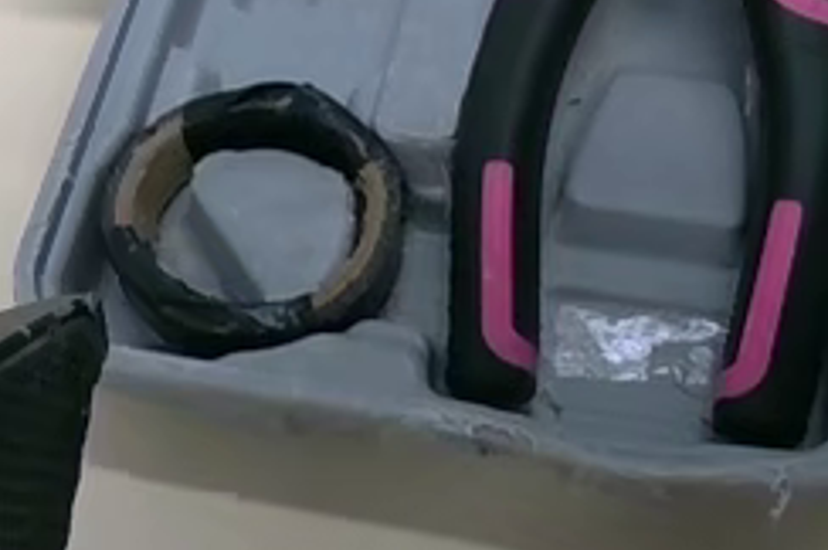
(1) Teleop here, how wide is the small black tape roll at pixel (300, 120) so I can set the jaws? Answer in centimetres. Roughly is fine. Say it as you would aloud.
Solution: four centimetres
